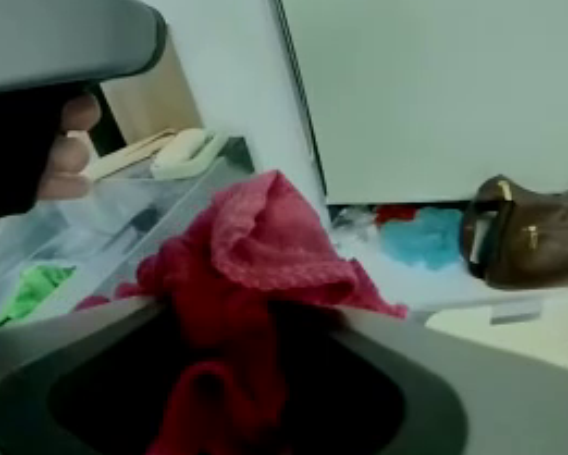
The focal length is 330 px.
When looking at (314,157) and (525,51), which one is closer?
(525,51)

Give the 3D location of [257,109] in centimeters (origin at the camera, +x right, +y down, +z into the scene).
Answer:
(-4.2, -19.5, 52.3)

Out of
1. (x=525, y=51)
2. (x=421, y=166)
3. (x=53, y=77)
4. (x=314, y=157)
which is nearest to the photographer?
(x=53, y=77)

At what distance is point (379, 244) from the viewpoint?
0.810m

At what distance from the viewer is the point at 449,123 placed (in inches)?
23.37

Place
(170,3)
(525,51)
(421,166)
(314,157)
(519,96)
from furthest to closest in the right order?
(314,157), (421,166), (519,96), (525,51), (170,3)

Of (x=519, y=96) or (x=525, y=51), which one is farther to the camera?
(x=519, y=96)

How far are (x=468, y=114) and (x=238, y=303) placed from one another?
63.7 centimetres

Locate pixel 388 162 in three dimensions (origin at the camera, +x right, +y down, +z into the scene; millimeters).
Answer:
(228, -133, 695)

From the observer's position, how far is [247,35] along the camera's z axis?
473mm

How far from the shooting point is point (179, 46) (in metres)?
0.446

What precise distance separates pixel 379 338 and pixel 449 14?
59.3cm

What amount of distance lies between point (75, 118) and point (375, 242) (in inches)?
30.94

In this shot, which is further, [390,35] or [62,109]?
[390,35]

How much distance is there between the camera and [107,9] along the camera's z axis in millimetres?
67

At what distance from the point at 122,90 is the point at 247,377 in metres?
0.597

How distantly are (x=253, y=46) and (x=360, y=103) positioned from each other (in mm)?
250

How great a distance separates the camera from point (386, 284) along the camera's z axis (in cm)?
75.5

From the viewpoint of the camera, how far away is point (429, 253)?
726mm

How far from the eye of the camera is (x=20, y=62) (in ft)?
0.191

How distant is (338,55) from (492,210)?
410mm

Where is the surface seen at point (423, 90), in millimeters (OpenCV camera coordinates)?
(271, -244, 567)

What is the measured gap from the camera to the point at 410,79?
0.560 metres
